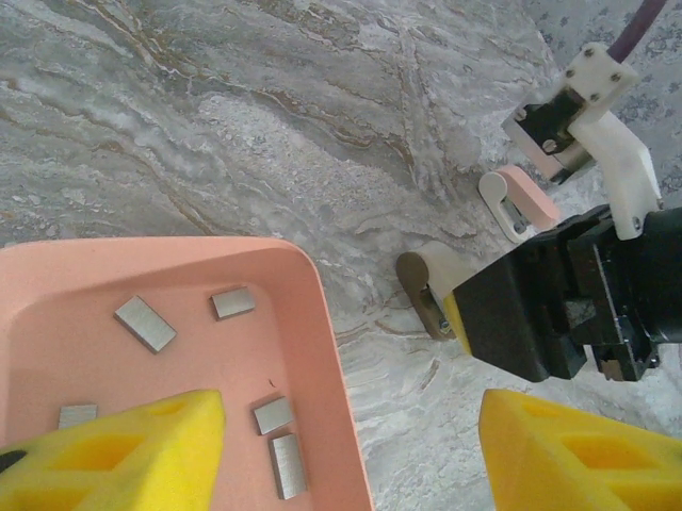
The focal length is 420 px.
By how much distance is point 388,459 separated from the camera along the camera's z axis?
9.06 inches

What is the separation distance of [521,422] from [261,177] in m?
0.217

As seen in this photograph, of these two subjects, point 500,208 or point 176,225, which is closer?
point 176,225

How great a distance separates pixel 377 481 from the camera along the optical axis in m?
0.222

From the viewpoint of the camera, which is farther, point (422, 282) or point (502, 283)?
point (422, 282)

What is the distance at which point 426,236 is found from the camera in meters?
0.313

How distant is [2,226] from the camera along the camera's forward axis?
0.179 metres

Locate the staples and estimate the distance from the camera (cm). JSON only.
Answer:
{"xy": [144, 323], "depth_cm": 18.7}

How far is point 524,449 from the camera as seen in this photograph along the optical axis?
0.070m

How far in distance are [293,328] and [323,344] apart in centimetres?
2.6

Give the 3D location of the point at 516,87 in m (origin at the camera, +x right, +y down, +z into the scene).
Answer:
(0.199, -0.197, 0.486)

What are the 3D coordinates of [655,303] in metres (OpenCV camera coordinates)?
(0.121, 0.019, 0.161)

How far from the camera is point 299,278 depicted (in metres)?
0.205

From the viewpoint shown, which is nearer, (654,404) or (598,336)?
(598,336)

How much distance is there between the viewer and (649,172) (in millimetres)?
182

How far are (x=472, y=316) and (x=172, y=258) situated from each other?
0.142 meters

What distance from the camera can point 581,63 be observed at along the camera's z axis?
0.518 ft

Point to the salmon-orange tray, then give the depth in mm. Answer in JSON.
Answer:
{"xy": [64, 298], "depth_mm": 178}

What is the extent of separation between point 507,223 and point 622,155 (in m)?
0.192
